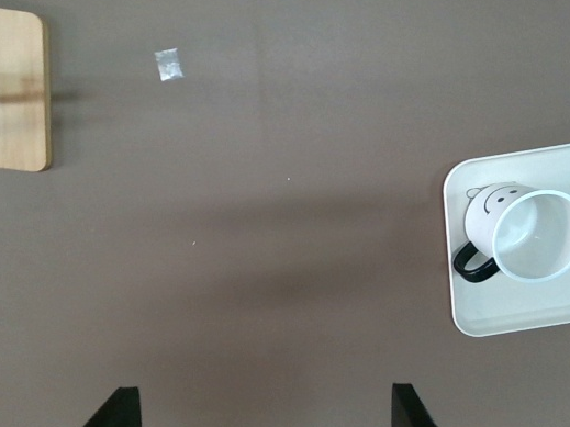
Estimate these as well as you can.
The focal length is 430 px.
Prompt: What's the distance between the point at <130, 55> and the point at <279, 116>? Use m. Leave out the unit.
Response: 0.167

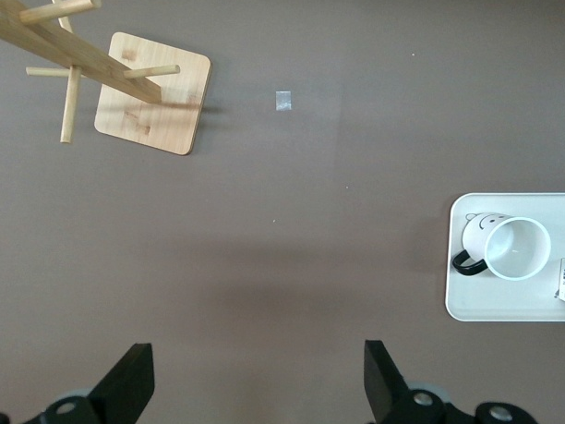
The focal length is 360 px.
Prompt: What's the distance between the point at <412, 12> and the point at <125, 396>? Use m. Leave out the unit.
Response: 0.622

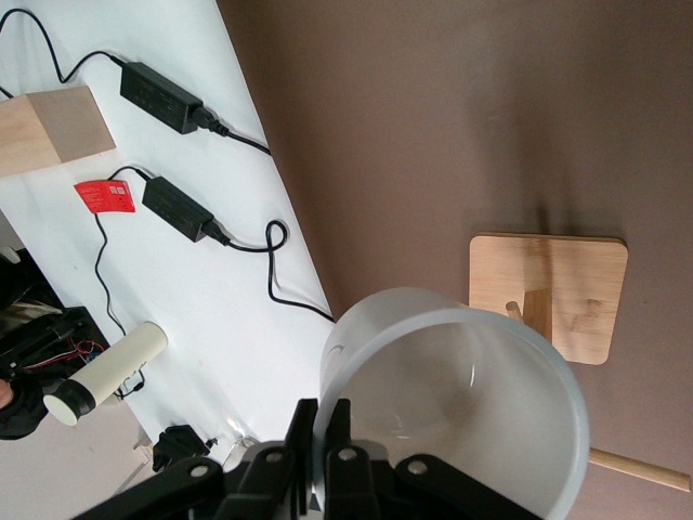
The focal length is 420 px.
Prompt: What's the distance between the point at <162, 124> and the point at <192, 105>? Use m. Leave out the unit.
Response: 0.084

